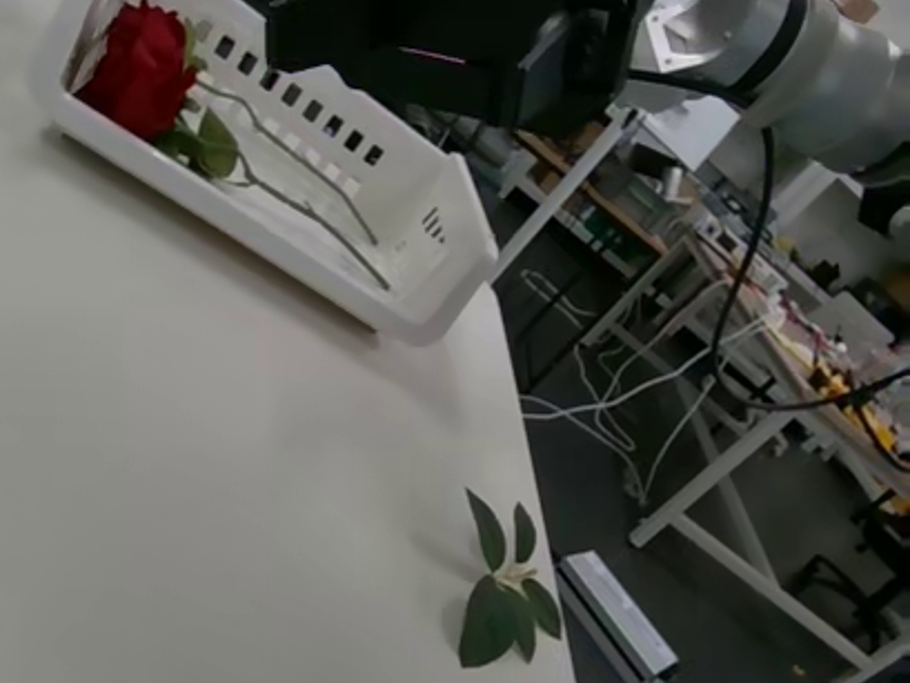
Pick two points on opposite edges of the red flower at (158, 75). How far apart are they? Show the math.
True size: about 6.6 cm
Edge pixels: (106, 51), (188, 90)
Apparent size = sqrt((188 - 106)^2 + (90 - 51)^2) = 91 px
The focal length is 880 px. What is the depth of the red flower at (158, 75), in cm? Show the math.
Distance from the camera = focal length * true size / apparent size = 880 * 6.6 / 91 = 63.8 cm
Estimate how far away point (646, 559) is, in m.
2.864
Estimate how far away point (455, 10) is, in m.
0.323
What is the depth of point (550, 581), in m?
0.624
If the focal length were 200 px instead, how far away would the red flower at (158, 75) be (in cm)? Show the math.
Distance from the camera = focal length * true size / apparent size = 200 * 6.6 / 91 = 14.5 cm
